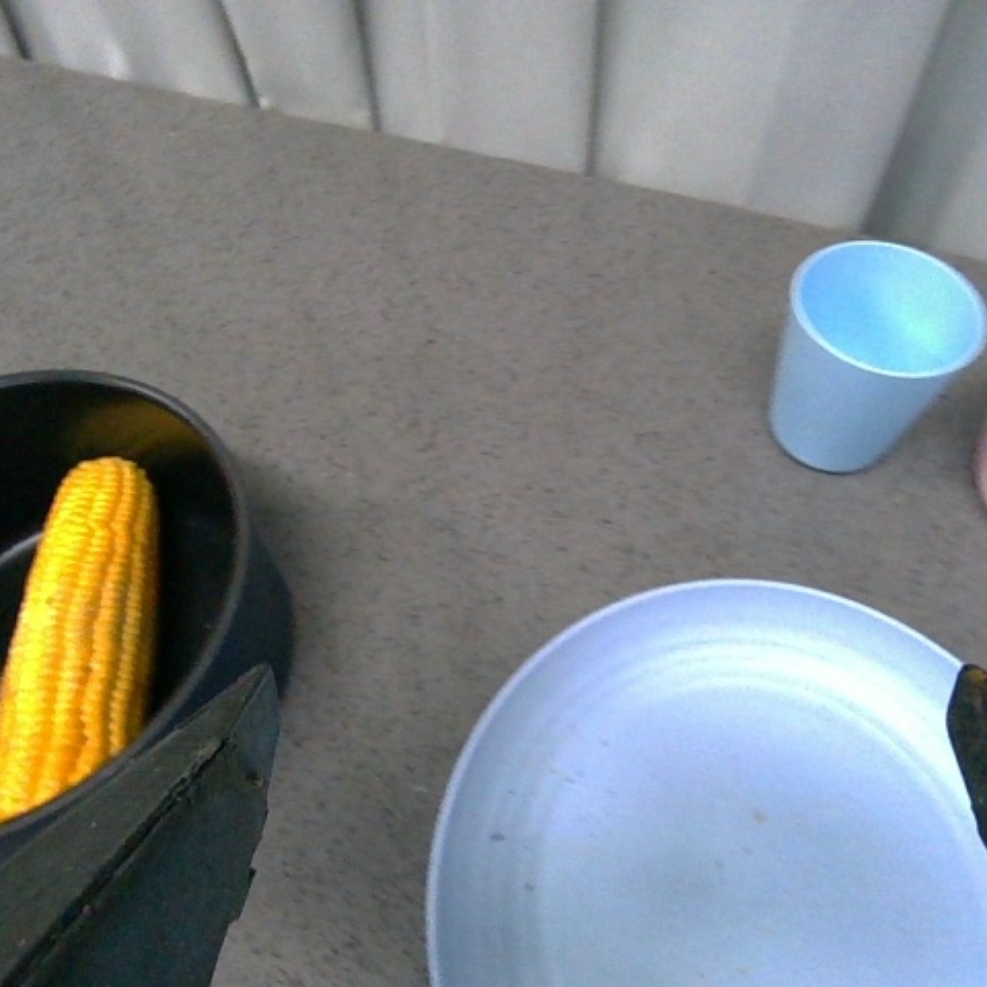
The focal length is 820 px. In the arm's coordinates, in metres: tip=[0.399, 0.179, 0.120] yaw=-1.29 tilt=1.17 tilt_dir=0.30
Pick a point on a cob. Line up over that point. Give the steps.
Cob: at (72, 687)
Spot straight below the gripper: (572, 952)
Gap right in the picture ≈ -0.168 m
Gap up in the picture ≈ 0.071 m
Picture right, in the arm's axes = (cos(yaw), sin(yaw)) = (cos(-1.29), sin(-1.29)) = (0.277, -0.961)
Picture up, in the arm's axes = (-sin(yaw), cos(yaw)) = (0.961, 0.277)
Move = gap right × picture right + gap up × picture up = -0.168 × (0.277, -0.961) + 0.071 × (0.961, 0.277) = (0.022, 0.181) m
New position = tip + move = (0.399, 0.179) + (0.022, 0.181) = (0.421, 0.360) m
Length of the move = √(0.022² + 0.181²) = 0.182 m
Lined up already (within 0.02 m)? 0.182 ≥ 0.02, so no
